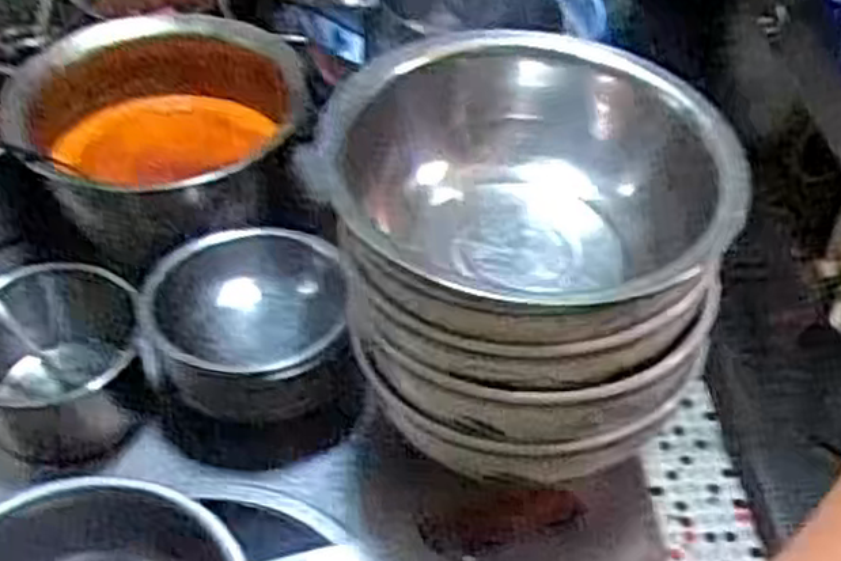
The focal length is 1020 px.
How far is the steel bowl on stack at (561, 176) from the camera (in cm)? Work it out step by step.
Edges: (321, 129), (746, 221)
Physical size ≈ 29.0 cm
Apparent size = √((746 - 321)² + (221 - 129)²) = 435 px
Distance from the camera = focal length · physical size / apparent size = 1020 · 29.0 / 435 = 68.0 cm
